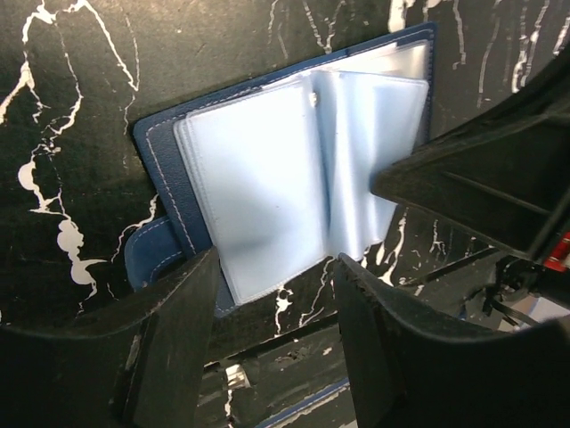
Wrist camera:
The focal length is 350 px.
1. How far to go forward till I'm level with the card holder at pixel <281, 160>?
0.040 metres
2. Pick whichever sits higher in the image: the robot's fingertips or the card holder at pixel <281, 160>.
the card holder at pixel <281, 160>
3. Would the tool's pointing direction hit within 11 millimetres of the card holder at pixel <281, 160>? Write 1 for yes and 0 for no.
0
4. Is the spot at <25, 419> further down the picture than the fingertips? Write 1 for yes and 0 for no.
1
